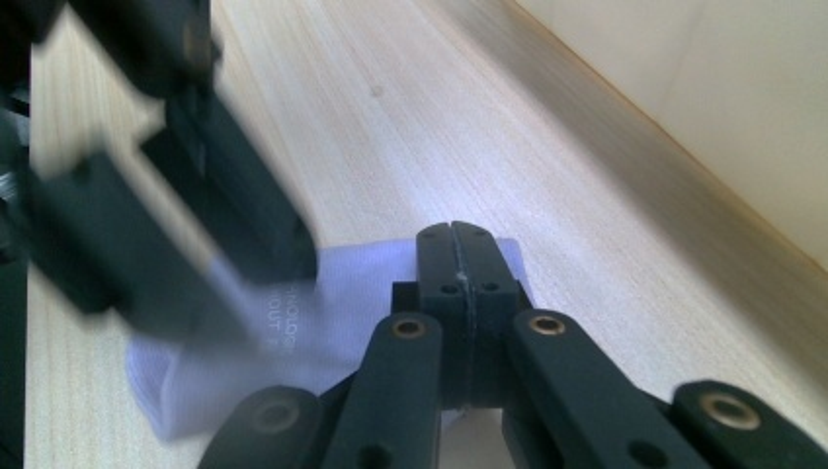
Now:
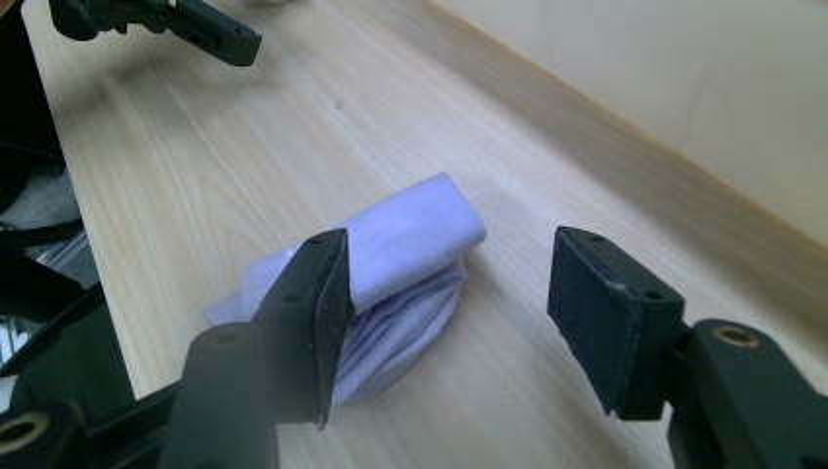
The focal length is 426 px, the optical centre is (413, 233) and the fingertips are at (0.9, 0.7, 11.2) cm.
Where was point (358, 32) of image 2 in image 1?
[415, 12]
